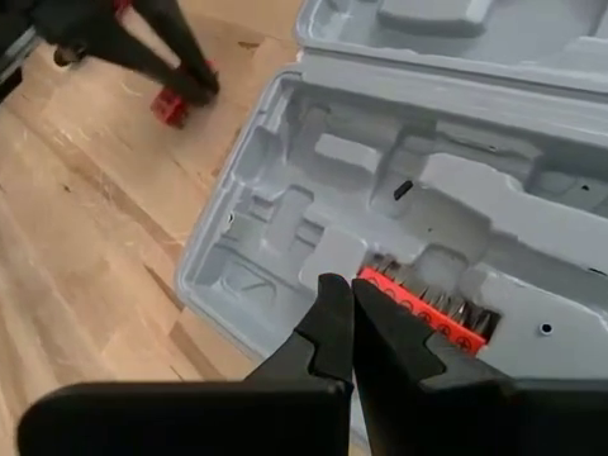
Work out how far the surface at (297, 238) is from the surface at (108, 229). [mm] Roughly is fine.
157
Which lies at the greater depth: the surface at (323, 227) or the surface at (108, 229)?
surface at (108, 229)
What's the camera's distance to the surface at (66, 67) in mm? Roughly is fine.
379
